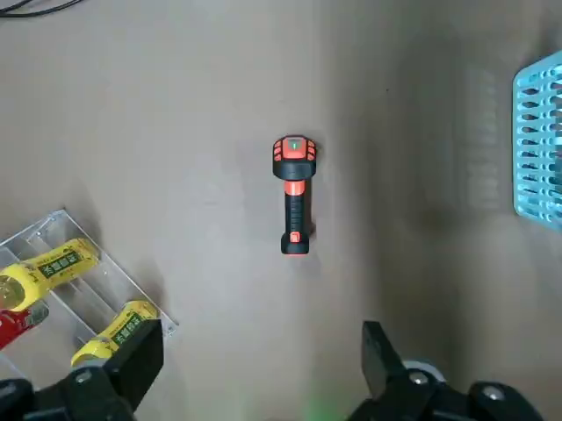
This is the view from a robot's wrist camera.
Operator: Could you check if the spot at pixel 407,33 is closer to the camera than 300 mm? Reply YES or NO.
Robot: NO.
Operator: Could you check if the spot at pixel 85,156 is closer to the camera than 1000 mm? Reply YES or NO.
Robot: YES.
Operator: Could you check if the spot at pixel 39,369 is closer to the camera than 1000 mm? Reply YES or NO.
Robot: YES.
Operator: Could you check if the spot at pixel 25,129 is closer to the camera than 390 mm? Reply YES or NO.
Robot: NO.
Operator: Could you check if the spot at pixel 175,298 is closer to the camera than 1500 mm? Reply YES or NO.
Robot: YES.
Operator: Could you check if the spot at pixel 9,261 is closer to the camera than 430 mm? Reply YES or NO.
Robot: NO.
Operator: How far is the spot at pixel 218,233 from me, looking through this camera? (Unit: mm) No need to be exact.
Robot: Approximately 631 mm.
